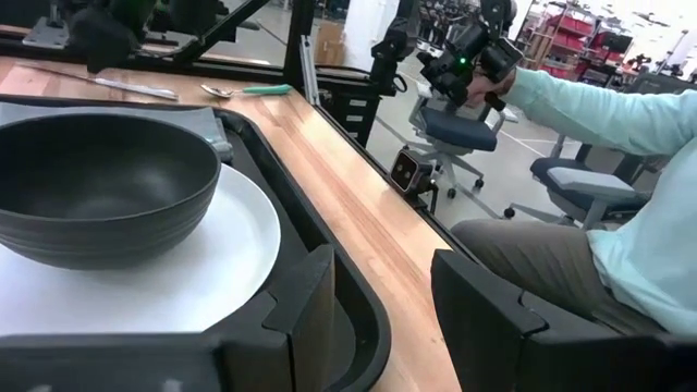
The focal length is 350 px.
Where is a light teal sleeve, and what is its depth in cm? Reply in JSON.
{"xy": [635, 123], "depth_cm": 56.5}
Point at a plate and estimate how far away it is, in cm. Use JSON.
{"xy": [172, 295], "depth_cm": 26.1}
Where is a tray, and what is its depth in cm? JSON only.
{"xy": [359, 339], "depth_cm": 27.9}
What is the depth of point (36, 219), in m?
0.192
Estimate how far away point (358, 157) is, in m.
0.548
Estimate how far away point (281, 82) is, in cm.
76.3
